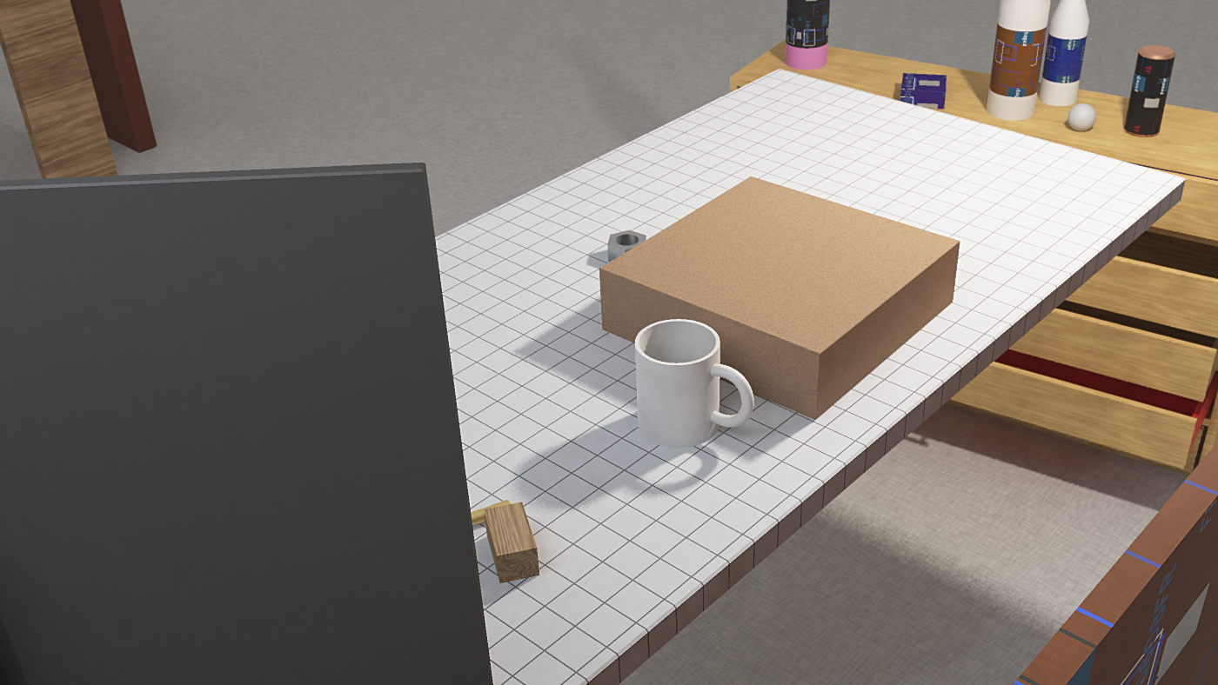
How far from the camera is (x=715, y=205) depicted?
1.296 metres

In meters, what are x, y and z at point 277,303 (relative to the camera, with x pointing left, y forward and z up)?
(0.142, 0.552, 0.017)

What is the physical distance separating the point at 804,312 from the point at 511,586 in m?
0.360

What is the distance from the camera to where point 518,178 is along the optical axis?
3277 mm

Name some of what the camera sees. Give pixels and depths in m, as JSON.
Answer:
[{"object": "block", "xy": [511, 542], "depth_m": 0.946}]

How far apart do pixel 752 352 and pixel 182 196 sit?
0.664 meters

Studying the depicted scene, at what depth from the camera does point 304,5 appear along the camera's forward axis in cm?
452.4

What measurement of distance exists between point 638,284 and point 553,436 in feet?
0.558

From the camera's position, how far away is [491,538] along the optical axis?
3.119ft

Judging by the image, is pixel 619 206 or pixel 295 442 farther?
pixel 619 206

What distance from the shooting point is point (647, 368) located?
1.046 m

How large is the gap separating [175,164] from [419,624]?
3.039 metres

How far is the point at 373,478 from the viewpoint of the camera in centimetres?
60.4

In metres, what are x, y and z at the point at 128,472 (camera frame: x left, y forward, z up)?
(0.224, 0.601, -0.061)

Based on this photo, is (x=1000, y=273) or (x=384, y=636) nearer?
(x=384, y=636)

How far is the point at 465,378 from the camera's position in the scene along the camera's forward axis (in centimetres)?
117.6

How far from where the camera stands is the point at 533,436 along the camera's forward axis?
1.098 m
